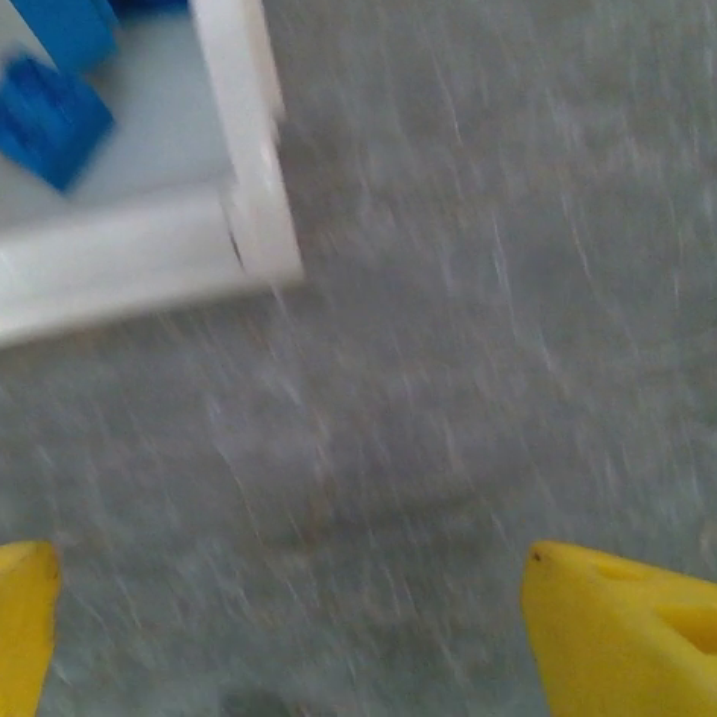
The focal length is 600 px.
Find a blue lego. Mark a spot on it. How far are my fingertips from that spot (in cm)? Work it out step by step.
Where the fingertips would meet: pixel (291, 570), depth ≈ 9.3 cm
Blue lego: pixel (41, 117), depth ≈ 18.5 cm
Forward = object depth - fingertip depth = 18.5 - 9.3 = 9.2 cm
Right of the fingertips ≈ -7.8 cm
Down from the fingertips ≈ -10.7 cm
Distance = sqrt(forward^2 + right^2 + down^2) = sqrt(9.2^2 + (-7.8)^2 + (-10.7)^2) = 16.1 cm
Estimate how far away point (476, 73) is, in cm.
19.1
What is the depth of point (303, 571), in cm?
17.4
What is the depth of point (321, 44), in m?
0.20
